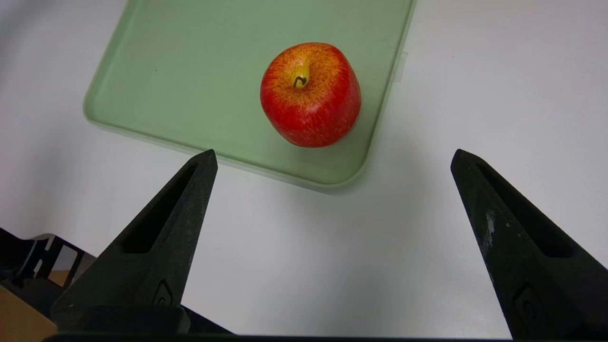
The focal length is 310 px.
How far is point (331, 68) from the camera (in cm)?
21.7
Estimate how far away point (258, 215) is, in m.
0.287
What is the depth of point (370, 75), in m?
0.280
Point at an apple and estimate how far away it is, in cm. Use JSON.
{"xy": [309, 89], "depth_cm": 21.6}
